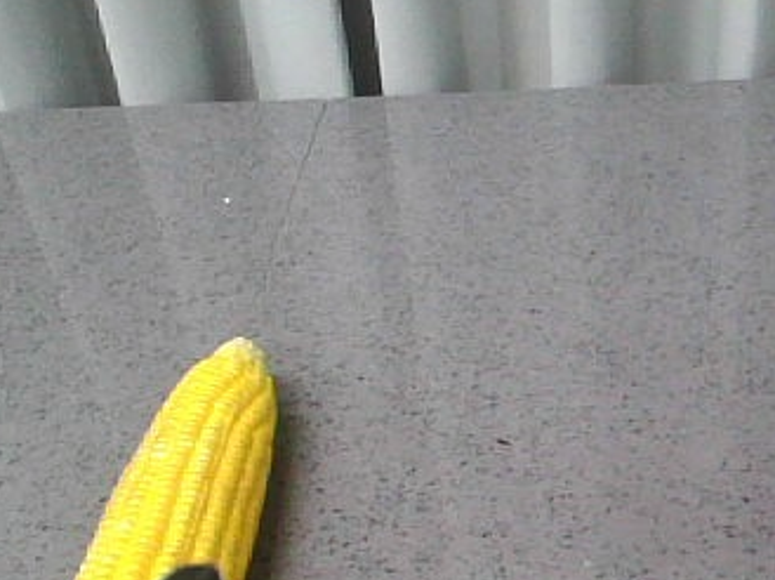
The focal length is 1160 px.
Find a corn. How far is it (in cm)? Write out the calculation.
Location: (184, 508)
Opposite edges: (116, 486), (250, 550)
Size in pixels = √((250 - 116)² + (550 - 486)²) = 148 px
Physical size ≈ 4.9 cm
Distance from the camera = focal length · physical size / size in pixels = 1160 · 4.9 / 148 = 38.4 cm
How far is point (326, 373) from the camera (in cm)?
51.2
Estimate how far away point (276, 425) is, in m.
0.483
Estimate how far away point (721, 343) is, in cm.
51.8
